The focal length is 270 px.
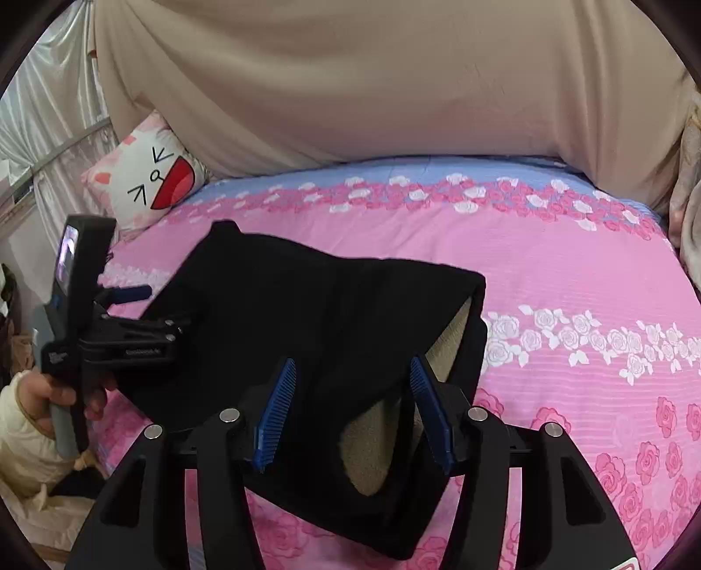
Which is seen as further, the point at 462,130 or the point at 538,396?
the point at 462,130

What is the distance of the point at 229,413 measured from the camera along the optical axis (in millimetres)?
72

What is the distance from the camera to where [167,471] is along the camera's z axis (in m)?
0.048

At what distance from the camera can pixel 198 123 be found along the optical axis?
0.528m

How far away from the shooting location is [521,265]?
22.9 centimetres

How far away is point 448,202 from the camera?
1.097ft

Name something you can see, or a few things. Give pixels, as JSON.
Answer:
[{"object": "pants", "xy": [307, 307]}, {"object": "pale blanket", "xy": [688, 219]}]

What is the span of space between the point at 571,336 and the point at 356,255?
22.3 centimetres

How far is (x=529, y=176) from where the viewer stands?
1.144 feet

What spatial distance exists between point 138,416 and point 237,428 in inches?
8.61

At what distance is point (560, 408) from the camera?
0.422 ft

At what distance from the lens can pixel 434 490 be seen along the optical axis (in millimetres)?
98

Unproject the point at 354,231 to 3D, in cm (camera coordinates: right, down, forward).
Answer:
(-0.1, -7.8, 32.4)

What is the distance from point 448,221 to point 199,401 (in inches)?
12.30

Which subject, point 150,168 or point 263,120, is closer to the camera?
point 263,120

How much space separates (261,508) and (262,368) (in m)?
0.097

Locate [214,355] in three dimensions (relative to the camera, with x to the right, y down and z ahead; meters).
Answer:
(-0.109, 0.047, 0.186)

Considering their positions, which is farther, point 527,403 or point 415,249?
point 415,249
